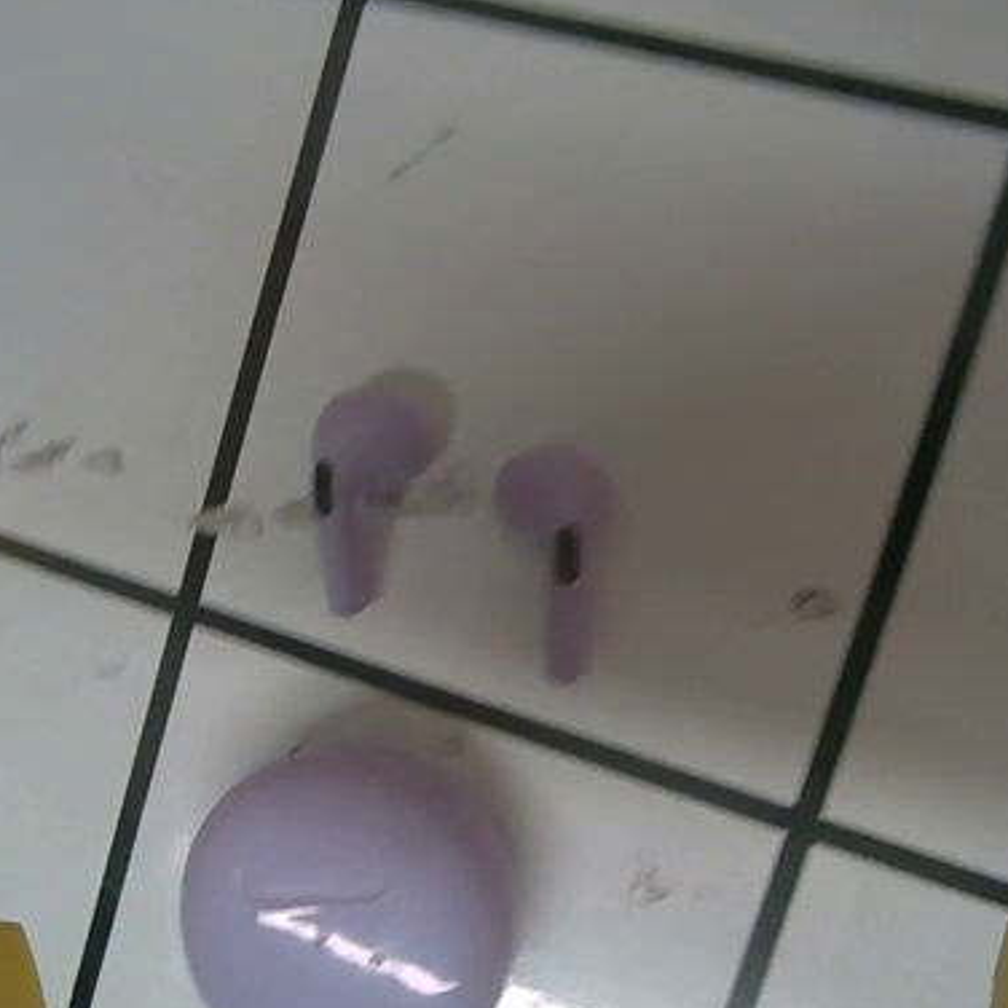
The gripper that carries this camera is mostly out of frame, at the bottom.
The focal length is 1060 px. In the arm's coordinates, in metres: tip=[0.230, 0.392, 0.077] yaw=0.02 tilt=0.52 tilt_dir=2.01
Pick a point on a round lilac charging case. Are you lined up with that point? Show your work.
Round lilac charging case: at (344, 883)
Spot straight below the gripper: (609, 815)
Error right in the picture ≈ -0.035 m
Error up in the picture ≈ -0.007 m
Picture right, in the arm's axes = (cos(yaw), sin(yaw)) = (cos(0.02), sin(0.02)) = (1.000, 0.020)
Picture up, in the arm's axes = (-sin(yaw), cos(yaw)) = (-0.020, 1.000)
Move = error right * picture right + error up * picture up = -0.035 * (1.000, 0.020) + (-0.007) * (-0.020, 1.000) = (-0.035, -0.008) m
New position = tip + move = (0.230, 0.392) + (-0.035, -0.008) = (0.195, 0.384) m
Distance to move = sqrt((-0.035)^2 + (-0.008)^2) = 0.036 m
Lined up (within 0.02 m)? 0.036 >= 0.02, so no
